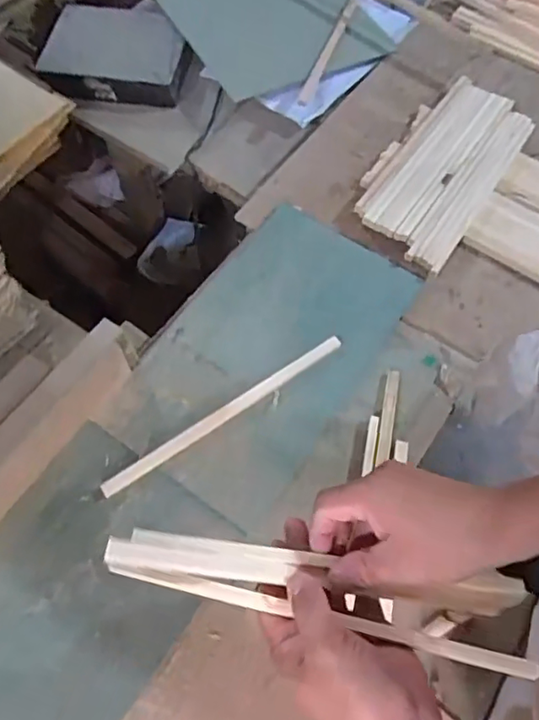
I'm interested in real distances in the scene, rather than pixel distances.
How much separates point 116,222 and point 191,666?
1.103m

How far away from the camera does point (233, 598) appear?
40.5cm

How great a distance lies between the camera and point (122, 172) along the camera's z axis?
116.6 cm

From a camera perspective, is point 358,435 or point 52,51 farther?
point 52,51

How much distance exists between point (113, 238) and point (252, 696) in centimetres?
103.8

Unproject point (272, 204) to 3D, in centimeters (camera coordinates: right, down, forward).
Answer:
(0.3, -20.7, 77.4)

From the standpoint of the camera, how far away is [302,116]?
2.816 ft

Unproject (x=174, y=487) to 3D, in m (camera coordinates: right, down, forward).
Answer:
(-0.097, 0.130, 0.595)

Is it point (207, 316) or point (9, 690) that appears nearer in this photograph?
point (9, 690)

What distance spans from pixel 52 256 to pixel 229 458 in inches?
32.35

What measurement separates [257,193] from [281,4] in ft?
1.434

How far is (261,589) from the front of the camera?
1.357 ft

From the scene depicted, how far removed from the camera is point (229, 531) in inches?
22.71

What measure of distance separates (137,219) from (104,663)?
42.24 inches

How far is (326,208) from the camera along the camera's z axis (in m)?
0.779

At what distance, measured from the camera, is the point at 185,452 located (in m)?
0.605

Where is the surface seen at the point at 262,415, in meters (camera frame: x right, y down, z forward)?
(-0.007, 0.059, 0.622)

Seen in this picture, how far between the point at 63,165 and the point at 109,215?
0.479ft

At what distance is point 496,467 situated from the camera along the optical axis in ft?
4.781

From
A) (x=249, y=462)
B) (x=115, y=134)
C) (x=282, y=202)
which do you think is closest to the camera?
(x=249, y=462)

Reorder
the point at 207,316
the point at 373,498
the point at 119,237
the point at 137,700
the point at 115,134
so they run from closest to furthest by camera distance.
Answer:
the point at 373,498 < the point at 137,700 < the point at 207,316 < the point at 115,134 < the point at 119,237

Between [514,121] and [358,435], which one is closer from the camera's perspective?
[358,435]

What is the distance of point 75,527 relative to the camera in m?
0.580
